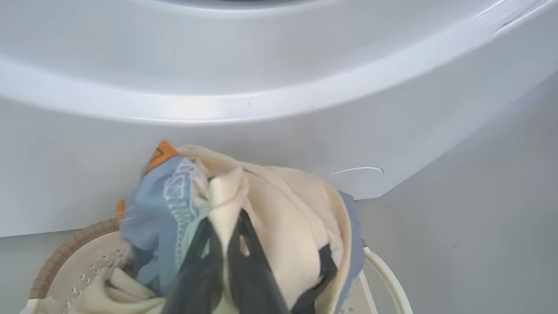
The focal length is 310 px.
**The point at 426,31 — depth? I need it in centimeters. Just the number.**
20

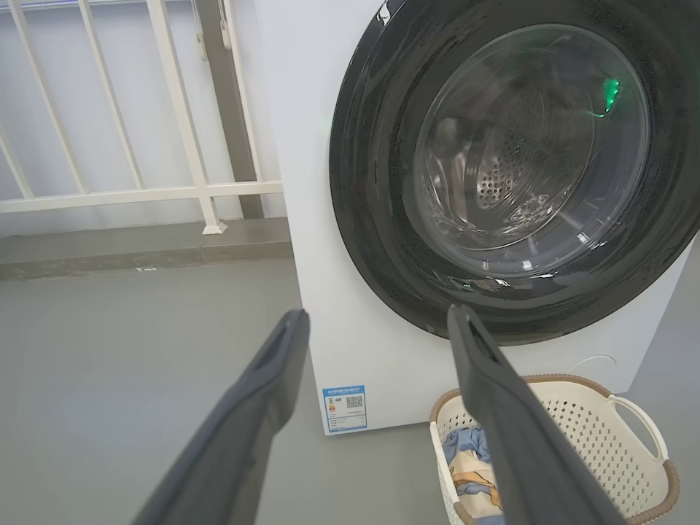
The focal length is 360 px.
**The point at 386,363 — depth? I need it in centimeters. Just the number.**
51

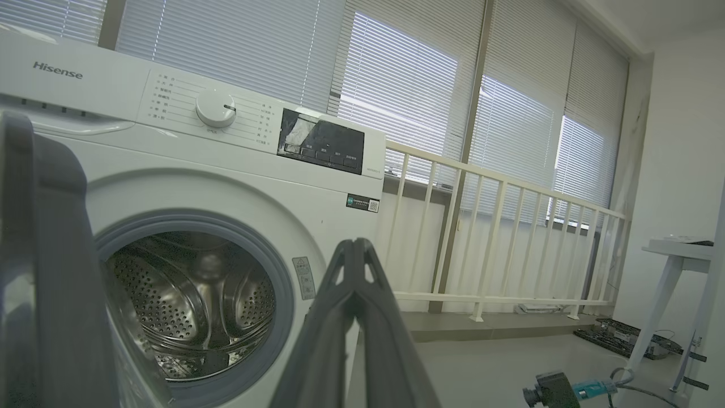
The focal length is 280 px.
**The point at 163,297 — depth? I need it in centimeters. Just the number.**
61

